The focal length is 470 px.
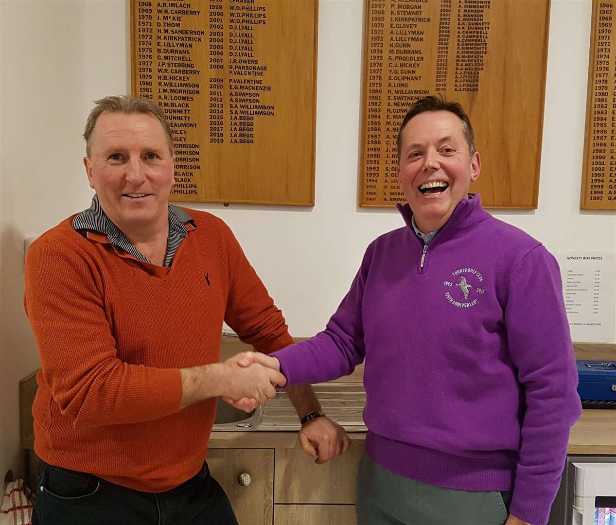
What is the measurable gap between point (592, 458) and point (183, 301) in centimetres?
120

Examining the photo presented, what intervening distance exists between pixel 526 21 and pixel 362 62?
0.63 m

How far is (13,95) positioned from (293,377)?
1121 mm

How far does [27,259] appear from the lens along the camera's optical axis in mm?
1034

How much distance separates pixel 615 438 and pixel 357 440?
74 centimetres

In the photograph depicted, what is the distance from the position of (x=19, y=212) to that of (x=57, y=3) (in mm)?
757

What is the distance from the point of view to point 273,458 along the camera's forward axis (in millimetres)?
1331

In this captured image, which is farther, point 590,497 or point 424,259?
point 590,497

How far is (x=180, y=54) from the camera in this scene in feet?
5.78

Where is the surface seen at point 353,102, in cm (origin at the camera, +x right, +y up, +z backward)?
(18, 63, -183)

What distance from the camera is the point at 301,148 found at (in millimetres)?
1808

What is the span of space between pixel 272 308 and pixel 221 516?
0.57 metres

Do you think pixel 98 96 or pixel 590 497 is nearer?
pixel 590 497

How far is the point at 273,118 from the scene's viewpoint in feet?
5.89

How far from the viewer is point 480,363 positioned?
100cm

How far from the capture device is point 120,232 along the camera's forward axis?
1.12 metres

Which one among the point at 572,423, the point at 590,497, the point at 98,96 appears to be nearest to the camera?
the point at 572,423

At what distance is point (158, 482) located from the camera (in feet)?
3.60

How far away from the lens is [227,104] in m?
1.78

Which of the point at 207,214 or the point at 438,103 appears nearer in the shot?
the point at 438,103

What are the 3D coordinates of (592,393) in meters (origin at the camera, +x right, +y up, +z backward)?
(0.95, -0.44, -1.56)

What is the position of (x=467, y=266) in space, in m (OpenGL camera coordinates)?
(0.35, -0.01, -1.03)

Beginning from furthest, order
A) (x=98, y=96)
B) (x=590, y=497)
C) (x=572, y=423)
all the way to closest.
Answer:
1. (x=98, y=96)
2. (x=590, y=497)
3. (x=572, y=423)
